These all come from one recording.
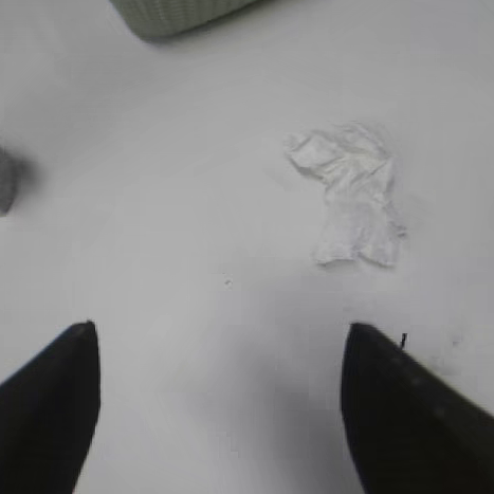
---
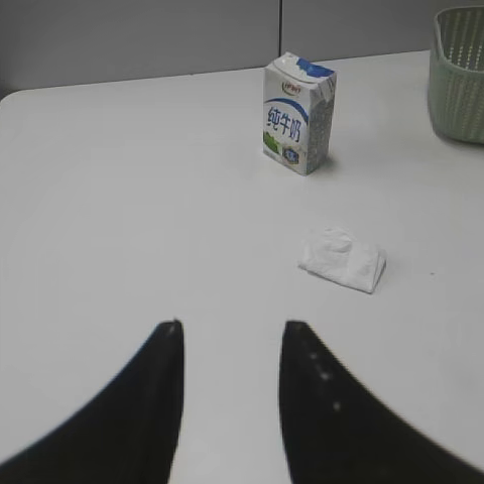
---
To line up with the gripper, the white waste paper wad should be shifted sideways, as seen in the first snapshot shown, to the left.
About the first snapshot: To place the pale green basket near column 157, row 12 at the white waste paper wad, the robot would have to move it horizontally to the right in the image.
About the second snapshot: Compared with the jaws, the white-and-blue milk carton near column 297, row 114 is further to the right in the image.
